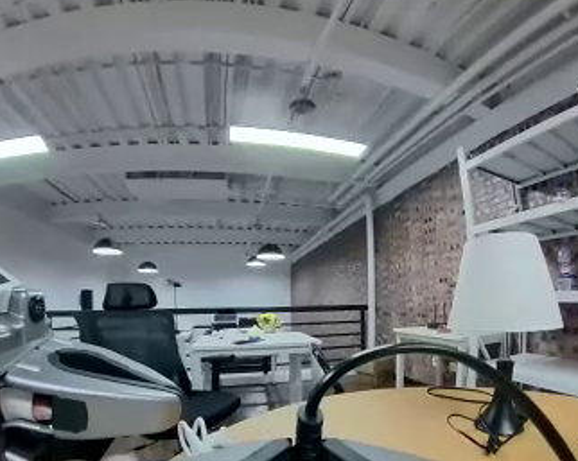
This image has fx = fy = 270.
How far would I have to move to get from pixel [492, 86] to pixel [446, 194] in a straight line, in metres? Answer: About 0.99 m.
Estimate depth: pixel [133, 174]. (Unit: metres) Answer: About 3.16 m.
distance from camera to pixel [262, 225], in metres? Answer: About 4.67 m.
camera to pixel [492, 86] distance pls
(Unit: metres) Answer: About 1.57 m.
please estimate depth for pixel [446, 194]
(Unit: metres) Answer: About 2.27 m.
So how far away from us is pixel [72, 298] in this picture, in metres? Answer: About 3.95 m.
